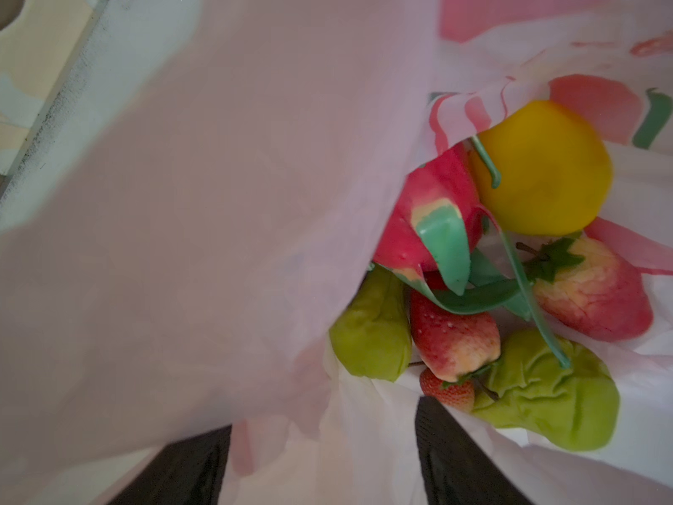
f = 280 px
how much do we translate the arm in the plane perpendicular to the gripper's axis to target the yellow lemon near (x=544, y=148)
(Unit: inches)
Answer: right 5.1 in, up 2.5 in
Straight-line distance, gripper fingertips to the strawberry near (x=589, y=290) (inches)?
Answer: 7.1 in
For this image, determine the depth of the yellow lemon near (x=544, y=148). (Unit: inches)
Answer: 6.5 in
